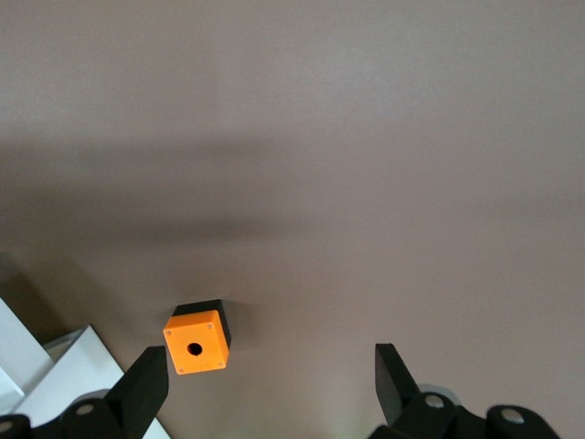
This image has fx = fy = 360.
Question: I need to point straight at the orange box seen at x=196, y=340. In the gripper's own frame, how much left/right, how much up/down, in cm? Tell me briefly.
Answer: Move 12.3 cm left and 14.6 cm down.

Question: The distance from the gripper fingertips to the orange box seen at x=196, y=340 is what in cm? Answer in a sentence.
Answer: Right now, the orange box is 37.1 cm from the gripper tips.

